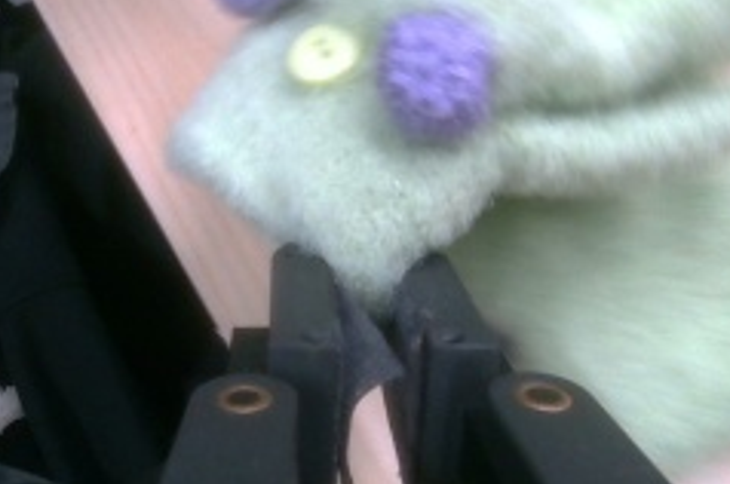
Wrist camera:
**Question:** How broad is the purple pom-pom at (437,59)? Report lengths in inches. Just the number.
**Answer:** 0.5

